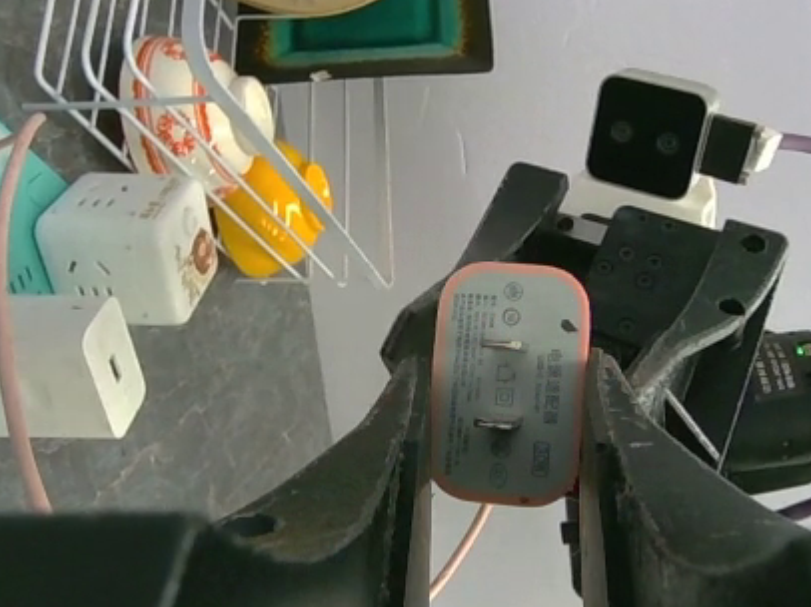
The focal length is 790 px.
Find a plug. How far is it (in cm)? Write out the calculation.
Location: (516, 408)
Opposite edges: (497, 504), (517, 264)
Span in the image = √((517 − 497)² + (504 − 264)²) = 241 px
True span ≈ 4.1 cm
Distance = focal length × true span ÷ span in the image = 790 × 4.1 ÷ 241 = 13.4 cm
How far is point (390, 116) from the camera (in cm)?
80.7
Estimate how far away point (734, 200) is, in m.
0.773
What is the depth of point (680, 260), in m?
0.265
